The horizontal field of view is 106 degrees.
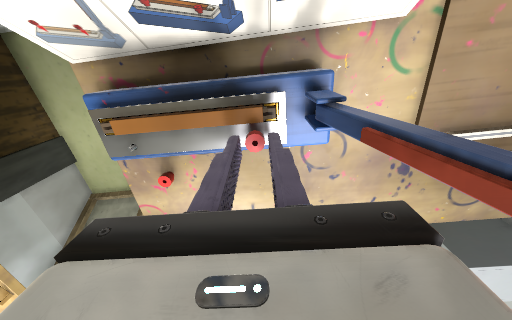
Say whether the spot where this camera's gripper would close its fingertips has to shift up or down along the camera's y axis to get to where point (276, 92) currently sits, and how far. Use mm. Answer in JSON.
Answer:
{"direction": "up", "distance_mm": 56}

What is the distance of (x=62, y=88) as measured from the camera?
113.9 cm

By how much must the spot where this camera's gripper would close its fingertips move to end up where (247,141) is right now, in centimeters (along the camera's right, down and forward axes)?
(-0.8, -0.3, 0.2)

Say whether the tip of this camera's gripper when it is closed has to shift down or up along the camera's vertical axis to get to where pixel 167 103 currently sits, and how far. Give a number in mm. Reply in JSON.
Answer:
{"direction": "up", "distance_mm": 46}

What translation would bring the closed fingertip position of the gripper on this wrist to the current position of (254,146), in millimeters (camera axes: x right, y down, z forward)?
(0, 2, 5)

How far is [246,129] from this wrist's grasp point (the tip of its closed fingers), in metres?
0.03

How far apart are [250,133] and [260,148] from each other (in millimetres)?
20

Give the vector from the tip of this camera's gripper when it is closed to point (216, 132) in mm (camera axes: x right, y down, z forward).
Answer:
(-45, -16, 22)

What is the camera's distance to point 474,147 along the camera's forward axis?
8.3 centimetres

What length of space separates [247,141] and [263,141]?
17mm

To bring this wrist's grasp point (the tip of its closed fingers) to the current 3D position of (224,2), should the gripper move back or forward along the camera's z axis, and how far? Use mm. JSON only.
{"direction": "back", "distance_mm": 20}

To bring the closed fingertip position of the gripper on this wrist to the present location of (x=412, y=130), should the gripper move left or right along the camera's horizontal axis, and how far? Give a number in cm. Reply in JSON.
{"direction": "right", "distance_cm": 8.7}

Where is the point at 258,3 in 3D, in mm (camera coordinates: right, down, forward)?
(2, -155, 192)

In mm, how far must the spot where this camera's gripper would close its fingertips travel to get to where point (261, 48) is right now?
134

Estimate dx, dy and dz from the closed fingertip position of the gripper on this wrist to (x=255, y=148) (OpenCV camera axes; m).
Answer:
(0.001, 0.004, 0.006)

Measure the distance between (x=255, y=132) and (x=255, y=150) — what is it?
0.02m

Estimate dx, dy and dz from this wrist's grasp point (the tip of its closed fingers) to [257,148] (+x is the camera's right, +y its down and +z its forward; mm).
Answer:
(3, 4, 6)

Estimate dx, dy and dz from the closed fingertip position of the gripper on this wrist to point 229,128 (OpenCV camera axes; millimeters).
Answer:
(-30, -20, 19)

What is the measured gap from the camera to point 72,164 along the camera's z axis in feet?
4.41

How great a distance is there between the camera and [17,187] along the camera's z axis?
1.02 m
